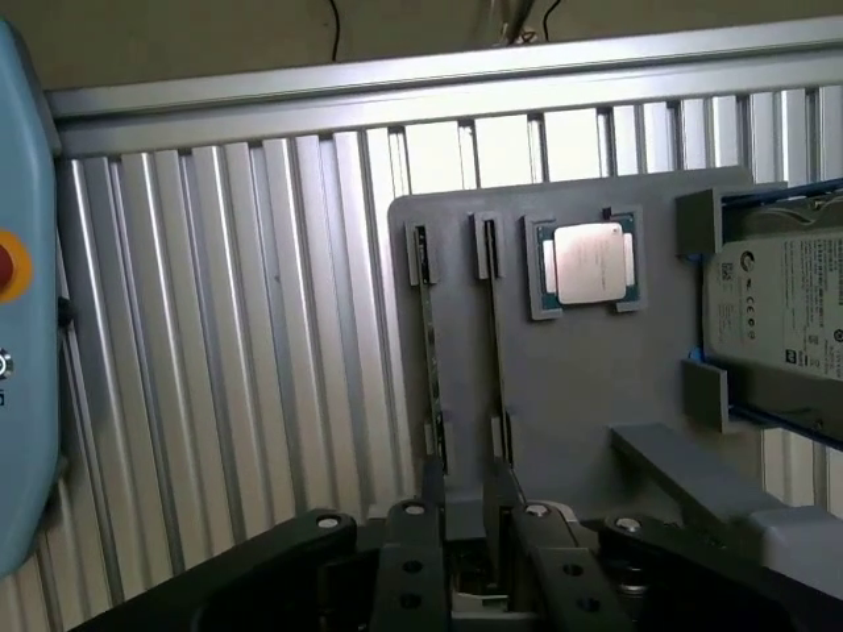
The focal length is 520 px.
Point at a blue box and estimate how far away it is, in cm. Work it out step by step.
Location: (27, 303)
Edge pixels: (31, 62), (31, 548)
Size in the image = 548 − 62 = 486 px
Actual size ≈ 25.8 cm
Depth = focal length × actual size / size in the image = 520 × 25.8 / 486 = 27.6 cm
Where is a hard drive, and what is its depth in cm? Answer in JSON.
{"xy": [777, 317], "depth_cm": 23.3}
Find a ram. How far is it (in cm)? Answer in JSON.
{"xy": [497, 331], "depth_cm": 29.2}
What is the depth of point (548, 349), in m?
0.30
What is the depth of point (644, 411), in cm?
30.3
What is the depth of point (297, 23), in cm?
109.9
